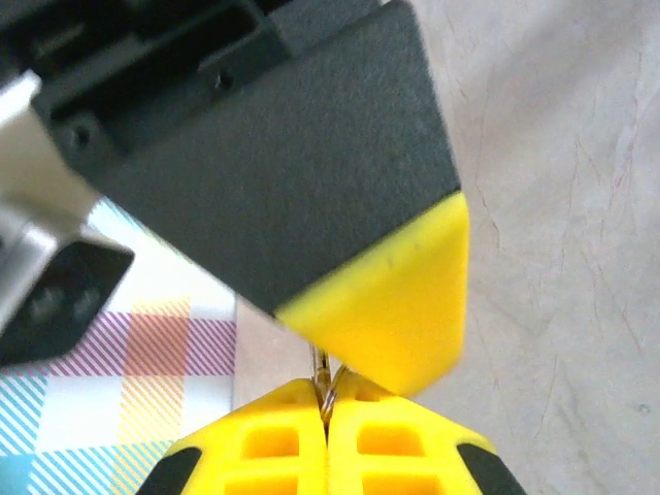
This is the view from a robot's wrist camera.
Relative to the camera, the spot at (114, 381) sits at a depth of 558mm.
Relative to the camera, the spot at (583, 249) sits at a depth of 284mm.
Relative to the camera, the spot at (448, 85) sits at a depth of 410mm.
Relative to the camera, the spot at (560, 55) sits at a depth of 322mm.
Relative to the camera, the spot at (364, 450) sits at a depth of 72mm.
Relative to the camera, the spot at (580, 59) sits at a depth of 310mm.
